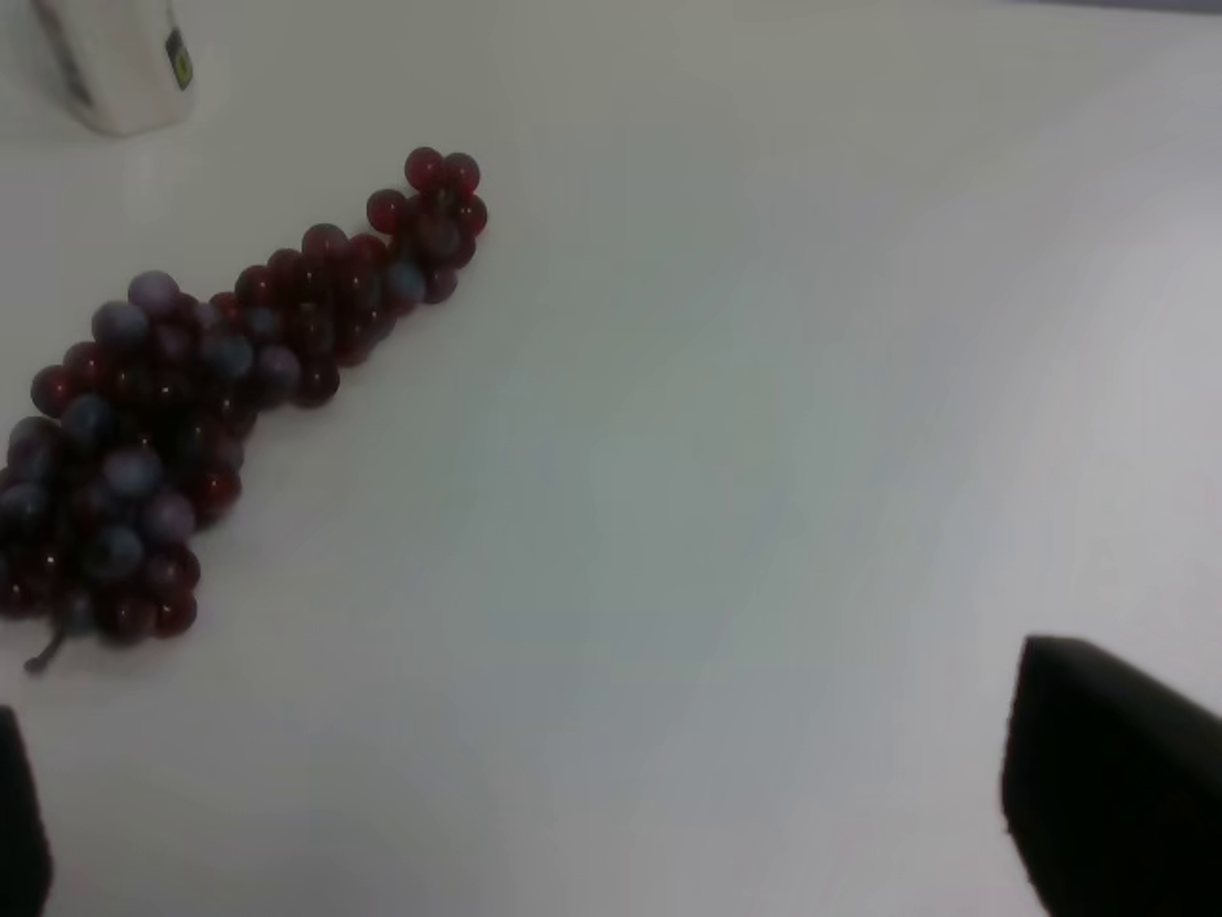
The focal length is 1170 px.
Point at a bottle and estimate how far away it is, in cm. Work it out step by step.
Pixel: (113, 67)
Edges: (64, 74), (184, 36)
Span in the image = sqrt((184 - 64)**2 + (74 - 36)**2) = 126 px
Real span ~ 5.4 cm
Depth = focal length * real span / span in the image = 1170 * 5.4 / 126 = 50.1 cm
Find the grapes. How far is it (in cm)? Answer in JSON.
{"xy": [210, 402], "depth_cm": 40.6}
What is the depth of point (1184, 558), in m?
0.418
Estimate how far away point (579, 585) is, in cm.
41.0
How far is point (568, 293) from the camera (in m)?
0.491
